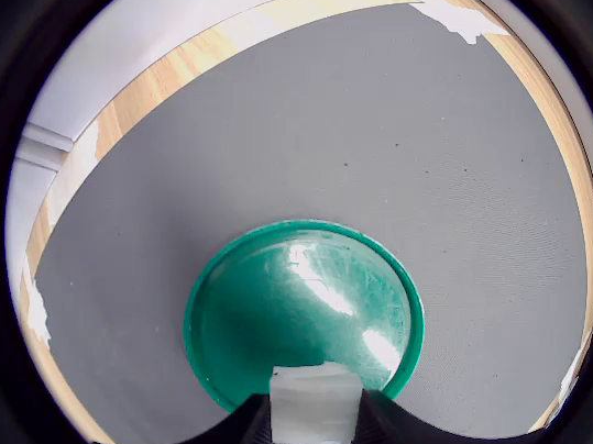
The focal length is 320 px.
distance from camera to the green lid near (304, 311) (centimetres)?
About 10.2 centimetres
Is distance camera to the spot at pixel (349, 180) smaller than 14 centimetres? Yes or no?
Yes
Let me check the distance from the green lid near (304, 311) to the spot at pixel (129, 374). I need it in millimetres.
About 93 millimetres
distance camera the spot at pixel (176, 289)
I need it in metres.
About 0.106 metres
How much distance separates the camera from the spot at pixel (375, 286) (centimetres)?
About 10.2 centimetres
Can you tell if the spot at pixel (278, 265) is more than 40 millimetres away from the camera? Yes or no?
Yes
